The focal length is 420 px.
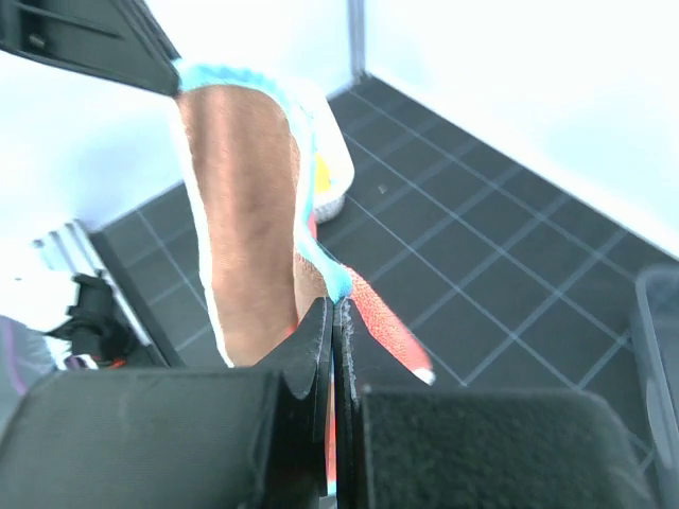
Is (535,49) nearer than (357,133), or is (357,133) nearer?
(535,49)

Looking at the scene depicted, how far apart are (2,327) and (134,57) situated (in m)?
0.696

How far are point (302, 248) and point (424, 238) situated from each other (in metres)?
0.592

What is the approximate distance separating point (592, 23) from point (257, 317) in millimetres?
644

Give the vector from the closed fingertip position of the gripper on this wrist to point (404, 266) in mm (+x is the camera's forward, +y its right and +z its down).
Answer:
(541, 108, 3)

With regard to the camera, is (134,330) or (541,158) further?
(541,158)

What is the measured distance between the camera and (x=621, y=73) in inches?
23.46

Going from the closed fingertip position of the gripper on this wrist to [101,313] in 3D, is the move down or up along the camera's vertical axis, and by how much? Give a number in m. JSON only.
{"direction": "down", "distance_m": 0.059}

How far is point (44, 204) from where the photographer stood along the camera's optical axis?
0.758 metres

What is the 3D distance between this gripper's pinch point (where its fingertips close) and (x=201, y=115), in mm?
142

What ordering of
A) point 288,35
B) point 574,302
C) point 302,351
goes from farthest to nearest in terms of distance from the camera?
1. point 288,35
2. point 574,302
3. point 302,351

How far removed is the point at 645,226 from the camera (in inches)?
27.14

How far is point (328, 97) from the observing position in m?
0.971

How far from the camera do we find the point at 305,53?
921mm

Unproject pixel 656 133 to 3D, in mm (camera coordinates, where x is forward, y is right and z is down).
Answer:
(605, 464, -178)

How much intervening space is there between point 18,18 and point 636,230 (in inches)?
32.47

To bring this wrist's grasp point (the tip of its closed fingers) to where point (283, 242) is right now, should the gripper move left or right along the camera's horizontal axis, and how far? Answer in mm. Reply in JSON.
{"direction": "left", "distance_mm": 31}

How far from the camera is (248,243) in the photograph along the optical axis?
0.802 feet

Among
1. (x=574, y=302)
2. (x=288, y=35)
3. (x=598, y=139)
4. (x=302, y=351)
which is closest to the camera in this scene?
(x=302, y=351)

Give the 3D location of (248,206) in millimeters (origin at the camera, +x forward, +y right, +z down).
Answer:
(238, -53, -27)

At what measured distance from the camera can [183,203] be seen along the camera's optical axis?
0.814 m

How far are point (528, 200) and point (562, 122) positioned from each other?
5.64 inches

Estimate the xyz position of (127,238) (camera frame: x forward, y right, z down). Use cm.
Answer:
(77.6, -40.1, -3.0)

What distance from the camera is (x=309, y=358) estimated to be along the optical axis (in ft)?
0.282

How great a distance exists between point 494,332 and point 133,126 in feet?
2.402

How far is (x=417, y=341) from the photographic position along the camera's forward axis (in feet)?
2.018

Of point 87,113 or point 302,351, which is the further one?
point 87,113
